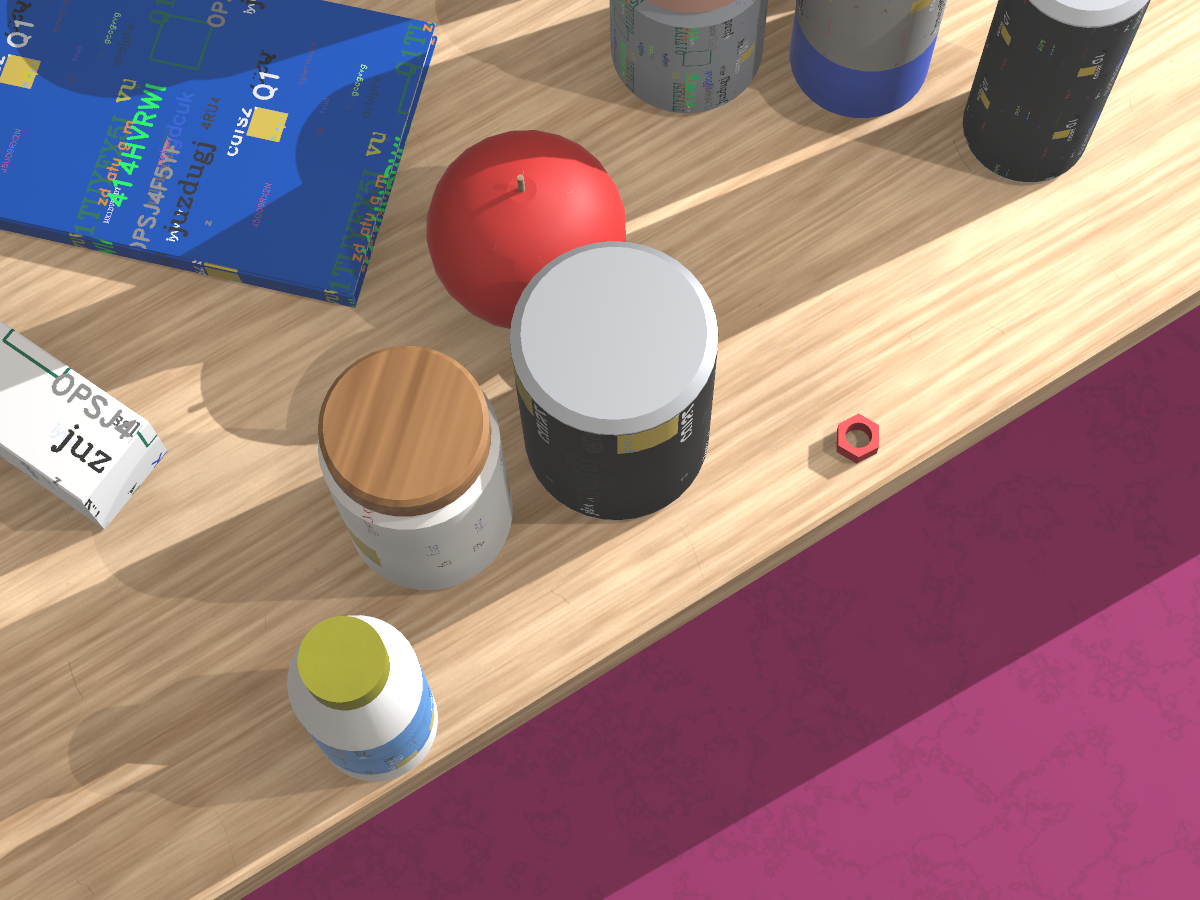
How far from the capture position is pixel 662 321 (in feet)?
2.424

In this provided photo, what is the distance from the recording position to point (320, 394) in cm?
85.0

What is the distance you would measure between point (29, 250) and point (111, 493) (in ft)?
0.408

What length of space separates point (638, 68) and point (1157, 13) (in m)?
0.230

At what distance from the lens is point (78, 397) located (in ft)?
2.665

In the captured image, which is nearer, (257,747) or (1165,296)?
(257,747)

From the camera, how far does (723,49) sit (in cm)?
83.8

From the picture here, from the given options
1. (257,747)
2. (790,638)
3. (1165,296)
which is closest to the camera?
(257,747)

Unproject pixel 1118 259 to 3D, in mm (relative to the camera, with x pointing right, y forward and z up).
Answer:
(214, 863, 79)

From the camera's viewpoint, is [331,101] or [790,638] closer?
[331,101]

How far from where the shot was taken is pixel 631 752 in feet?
5.676

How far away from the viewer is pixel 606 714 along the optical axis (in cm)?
174.1

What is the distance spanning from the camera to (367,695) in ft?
2.318

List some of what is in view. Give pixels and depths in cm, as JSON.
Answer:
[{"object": "jar", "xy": [416, 467], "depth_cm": 72.5}, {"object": "bottle", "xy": [363, 697], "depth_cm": 70.6}]

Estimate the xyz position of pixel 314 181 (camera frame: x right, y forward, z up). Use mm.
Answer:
(-119, 868, 112)

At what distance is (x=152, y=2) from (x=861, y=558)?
1017 mm

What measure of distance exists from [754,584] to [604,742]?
186 millimetres

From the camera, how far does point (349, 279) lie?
853mm
